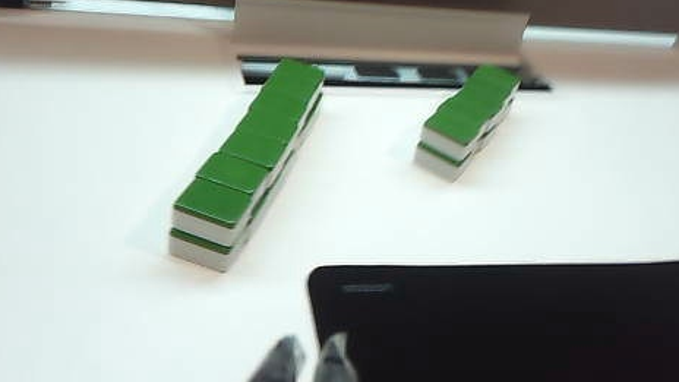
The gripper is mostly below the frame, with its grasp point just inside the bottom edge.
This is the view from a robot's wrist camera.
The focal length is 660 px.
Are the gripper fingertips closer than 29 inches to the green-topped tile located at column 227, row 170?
Yes
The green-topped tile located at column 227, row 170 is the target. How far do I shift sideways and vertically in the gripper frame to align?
Left: 3.8 inches; down: 7.6 inches
